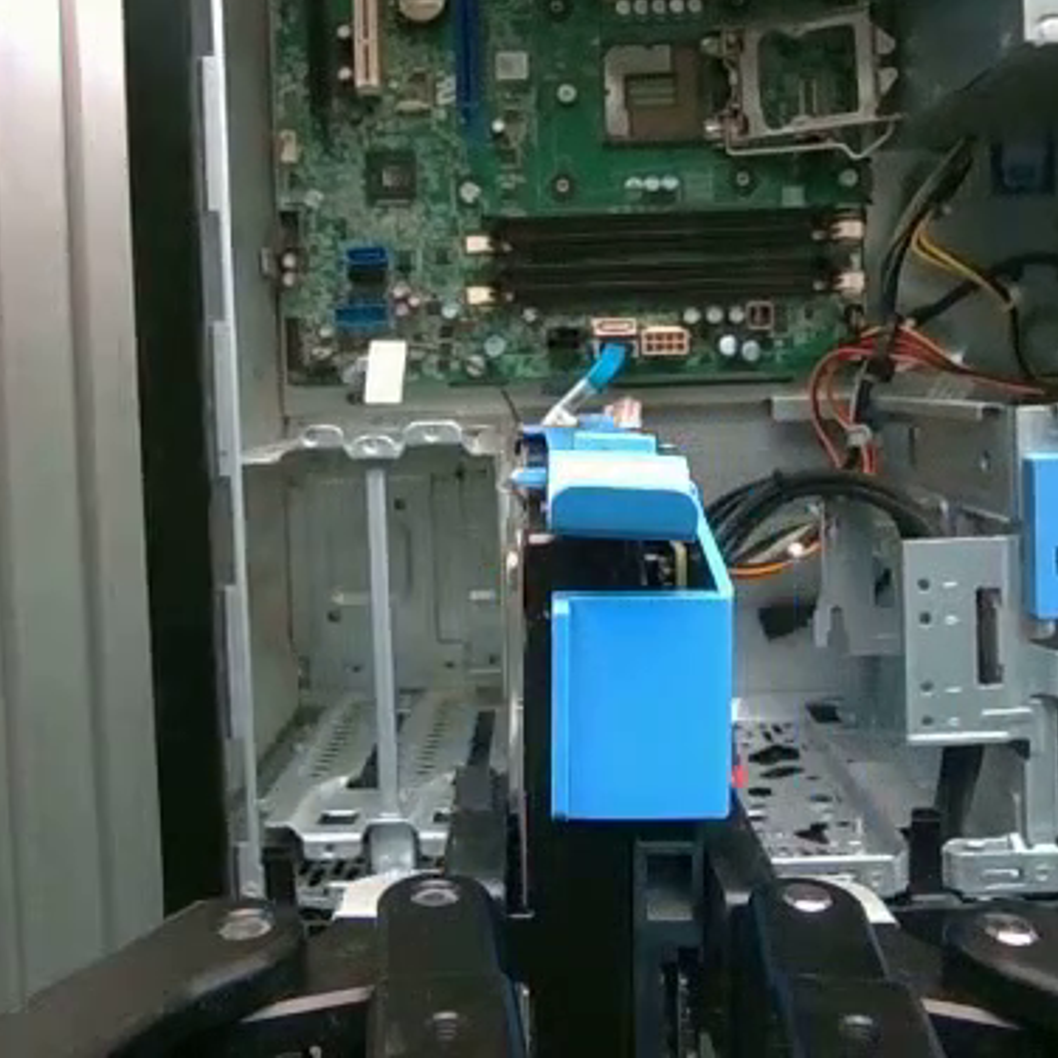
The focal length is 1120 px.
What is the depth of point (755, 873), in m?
0.123
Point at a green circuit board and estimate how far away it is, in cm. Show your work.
Location: (519, 32)
Edges: (277, 90), (876, 90)
Apparent size = 876 − 277 = 599 px
Actual size ≈ 24.2 cm
Depth = focal length × actual size / apparent size = 1120 × 24.2 / 599 = 45.2 cm
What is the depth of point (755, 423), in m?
0.473
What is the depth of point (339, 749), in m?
0.399
